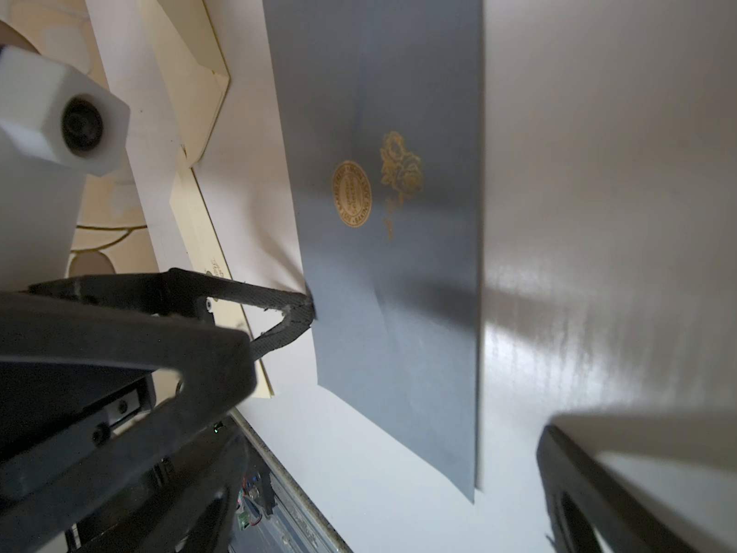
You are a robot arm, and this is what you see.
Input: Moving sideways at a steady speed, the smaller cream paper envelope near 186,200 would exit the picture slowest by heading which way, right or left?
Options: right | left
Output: right
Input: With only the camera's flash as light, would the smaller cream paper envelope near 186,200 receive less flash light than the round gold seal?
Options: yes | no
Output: yes
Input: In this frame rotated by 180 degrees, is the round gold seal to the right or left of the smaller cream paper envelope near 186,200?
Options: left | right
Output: left
